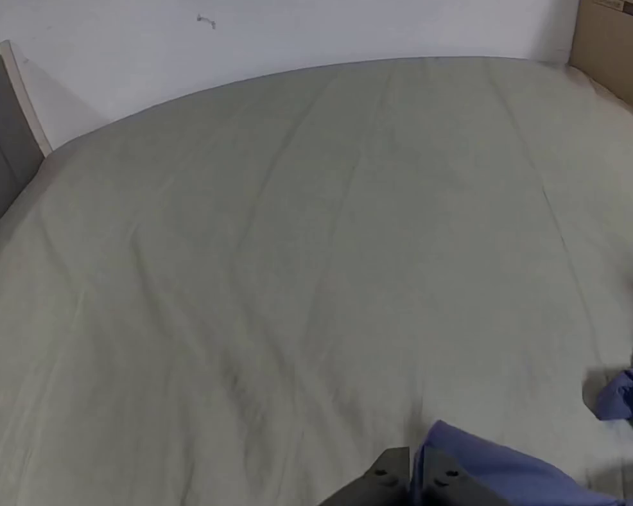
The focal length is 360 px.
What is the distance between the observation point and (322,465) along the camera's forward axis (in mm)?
199

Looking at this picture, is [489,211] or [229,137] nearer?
[489,211]

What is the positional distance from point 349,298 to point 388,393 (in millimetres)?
88

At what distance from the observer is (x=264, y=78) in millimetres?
812

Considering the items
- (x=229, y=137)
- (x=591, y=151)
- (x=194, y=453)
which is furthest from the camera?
(x=229, y=137)

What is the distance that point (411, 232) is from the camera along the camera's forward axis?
33.1 cm

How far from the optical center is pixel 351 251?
327mm

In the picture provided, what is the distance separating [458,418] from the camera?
199 mm

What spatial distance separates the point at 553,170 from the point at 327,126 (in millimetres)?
324

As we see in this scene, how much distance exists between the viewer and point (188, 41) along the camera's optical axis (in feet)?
2.622

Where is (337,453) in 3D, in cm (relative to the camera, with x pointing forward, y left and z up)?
(20.3, -0.7, -12.2)

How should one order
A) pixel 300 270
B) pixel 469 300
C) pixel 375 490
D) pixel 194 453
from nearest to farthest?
pixel 375 490 → pixel 194 453 → pixel 469 300 → pixel 300 270

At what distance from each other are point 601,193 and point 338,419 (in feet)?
1.241

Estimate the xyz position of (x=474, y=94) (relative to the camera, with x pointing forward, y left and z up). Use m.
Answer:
(0.572, -0.261, 0.292)

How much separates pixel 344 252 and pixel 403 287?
6.8 centimetres

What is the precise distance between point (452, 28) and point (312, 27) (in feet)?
1.096

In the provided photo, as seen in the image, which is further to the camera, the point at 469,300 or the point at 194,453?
the point at 469,300

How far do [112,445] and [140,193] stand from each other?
14.31 inches

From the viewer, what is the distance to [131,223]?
0.451m

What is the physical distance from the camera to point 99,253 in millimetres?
421

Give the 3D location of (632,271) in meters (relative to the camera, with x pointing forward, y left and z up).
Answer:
(0.244, -0.282, -0.010)

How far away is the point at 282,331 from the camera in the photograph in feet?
0.916

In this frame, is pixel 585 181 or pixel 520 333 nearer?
pixel 520 333
